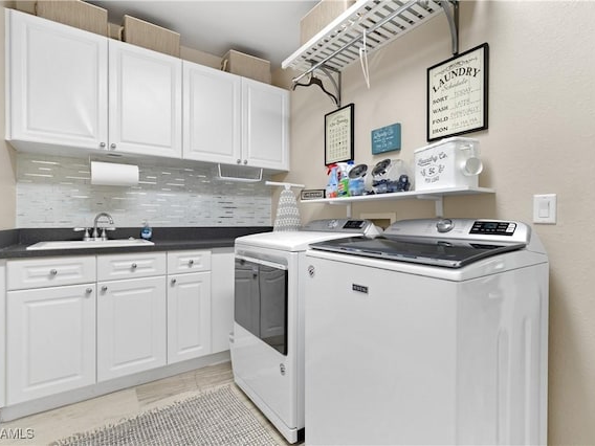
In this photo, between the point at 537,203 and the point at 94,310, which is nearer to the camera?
the point at 537,203

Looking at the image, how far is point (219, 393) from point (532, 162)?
2.07m

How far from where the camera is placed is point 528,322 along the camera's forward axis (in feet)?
3.55

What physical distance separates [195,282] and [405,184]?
5.07 feet

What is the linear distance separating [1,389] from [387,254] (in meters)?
2.07

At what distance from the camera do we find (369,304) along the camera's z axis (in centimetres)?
106

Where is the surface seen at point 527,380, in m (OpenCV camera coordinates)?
(0.80, 0.55, 1.08)

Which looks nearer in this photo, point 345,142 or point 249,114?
point 345,142

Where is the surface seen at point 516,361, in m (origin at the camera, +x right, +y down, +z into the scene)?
(0.73, 0.46, 1.03)

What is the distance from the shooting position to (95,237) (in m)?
2.26

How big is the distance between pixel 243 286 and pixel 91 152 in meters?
1.42

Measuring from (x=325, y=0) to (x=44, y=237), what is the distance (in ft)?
7.88

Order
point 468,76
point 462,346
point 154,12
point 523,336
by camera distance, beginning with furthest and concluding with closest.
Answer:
point 154,12, point 468,76, point 523,336, point 462,346

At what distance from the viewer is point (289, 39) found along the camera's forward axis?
2494mm

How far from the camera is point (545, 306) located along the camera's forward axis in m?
1.17

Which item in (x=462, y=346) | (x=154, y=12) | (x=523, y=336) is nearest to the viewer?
(x=462, y=346)

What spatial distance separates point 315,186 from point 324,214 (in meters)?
0.25

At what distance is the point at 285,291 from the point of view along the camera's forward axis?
59.0 inches

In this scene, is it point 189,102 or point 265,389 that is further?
point 189,102

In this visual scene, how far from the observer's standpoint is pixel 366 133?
2.05 metres

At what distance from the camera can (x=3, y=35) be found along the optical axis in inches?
69.2

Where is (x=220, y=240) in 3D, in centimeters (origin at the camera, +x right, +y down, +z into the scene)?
(-64, 14, 258)

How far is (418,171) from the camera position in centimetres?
146
